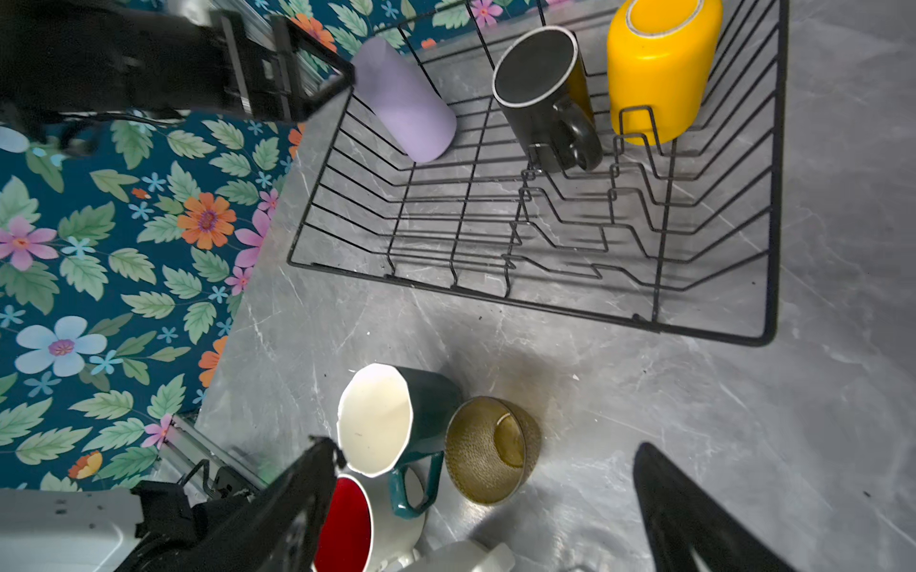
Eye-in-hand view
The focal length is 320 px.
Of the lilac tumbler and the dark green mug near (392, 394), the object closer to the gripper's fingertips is the dark green mug.
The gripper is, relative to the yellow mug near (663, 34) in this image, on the left.
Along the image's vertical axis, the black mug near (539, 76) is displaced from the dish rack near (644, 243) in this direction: up.
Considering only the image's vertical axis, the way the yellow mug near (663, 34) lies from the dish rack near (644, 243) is up.
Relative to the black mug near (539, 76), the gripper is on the left.
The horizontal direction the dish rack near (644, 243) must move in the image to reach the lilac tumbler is left.
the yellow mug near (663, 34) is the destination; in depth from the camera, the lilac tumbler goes closer
